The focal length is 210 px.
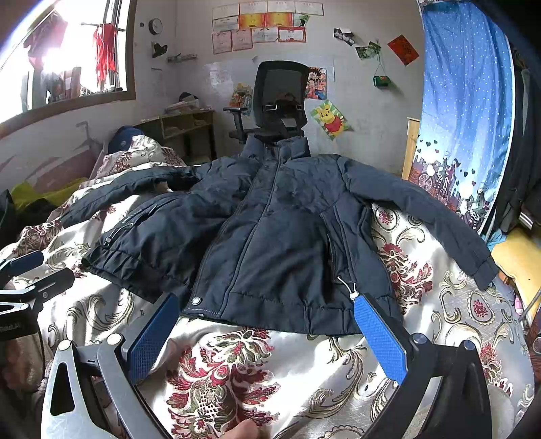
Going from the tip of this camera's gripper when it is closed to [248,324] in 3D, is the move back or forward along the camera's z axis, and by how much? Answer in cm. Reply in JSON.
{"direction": "forward", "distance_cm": 7.1}

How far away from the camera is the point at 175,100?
1.644m

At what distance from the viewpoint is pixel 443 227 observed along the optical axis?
29.8 cm

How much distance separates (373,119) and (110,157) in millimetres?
2302

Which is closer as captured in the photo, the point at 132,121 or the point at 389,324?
the point at 389,324

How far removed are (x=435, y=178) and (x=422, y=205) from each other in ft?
2.701

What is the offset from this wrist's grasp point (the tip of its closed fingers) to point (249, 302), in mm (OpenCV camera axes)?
(-20, 35, 83)

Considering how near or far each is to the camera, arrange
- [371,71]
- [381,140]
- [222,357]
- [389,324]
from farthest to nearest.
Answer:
[381,140] > [371,71] > [222,357] > [389,324]

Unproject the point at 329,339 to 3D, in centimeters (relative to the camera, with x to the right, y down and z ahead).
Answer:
(7.0, 11.8, 20.4)

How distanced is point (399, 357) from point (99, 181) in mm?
903

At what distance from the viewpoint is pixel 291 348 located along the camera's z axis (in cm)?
19.7

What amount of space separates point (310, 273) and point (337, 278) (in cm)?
4.4

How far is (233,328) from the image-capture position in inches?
8.60

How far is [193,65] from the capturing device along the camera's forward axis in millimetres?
1521

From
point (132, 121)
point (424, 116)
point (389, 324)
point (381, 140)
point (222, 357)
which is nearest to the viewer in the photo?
point (389, 324)

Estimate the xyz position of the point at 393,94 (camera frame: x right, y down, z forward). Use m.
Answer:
(1.360, -1.510, 1.544)

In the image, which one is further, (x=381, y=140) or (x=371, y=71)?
(x=381, y=140)

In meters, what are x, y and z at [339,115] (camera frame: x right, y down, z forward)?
(0.746, -1.227, 1.794)

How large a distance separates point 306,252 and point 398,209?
279 mm

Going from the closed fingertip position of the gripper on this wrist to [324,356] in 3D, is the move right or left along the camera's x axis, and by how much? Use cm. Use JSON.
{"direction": "right", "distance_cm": 6.1}

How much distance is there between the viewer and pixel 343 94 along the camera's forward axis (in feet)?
5.429

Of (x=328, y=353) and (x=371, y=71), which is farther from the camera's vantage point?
(x=371, y=71)

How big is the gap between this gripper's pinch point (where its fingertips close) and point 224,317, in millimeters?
95

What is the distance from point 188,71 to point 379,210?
2.278 metres

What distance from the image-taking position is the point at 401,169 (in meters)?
2.013

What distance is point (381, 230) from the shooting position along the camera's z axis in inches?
14.79

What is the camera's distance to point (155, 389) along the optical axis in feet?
0.498
